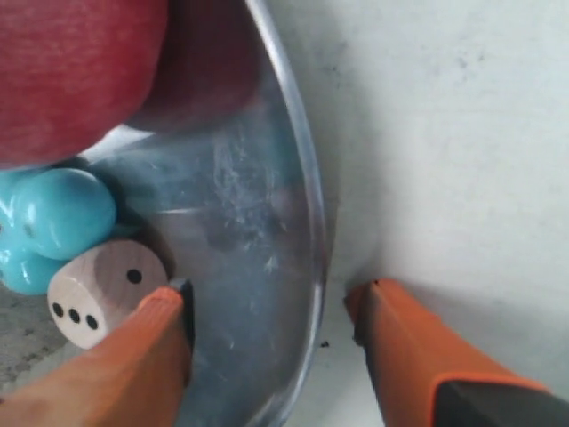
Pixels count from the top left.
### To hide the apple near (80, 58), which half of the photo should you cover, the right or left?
Left.

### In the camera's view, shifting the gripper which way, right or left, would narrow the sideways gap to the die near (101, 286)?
Left.

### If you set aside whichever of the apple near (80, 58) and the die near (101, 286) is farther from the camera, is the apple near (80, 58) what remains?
Yes.

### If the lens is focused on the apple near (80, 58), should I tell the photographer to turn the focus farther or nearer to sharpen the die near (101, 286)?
Farther.

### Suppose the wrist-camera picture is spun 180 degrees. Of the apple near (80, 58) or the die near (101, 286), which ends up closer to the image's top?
The die.

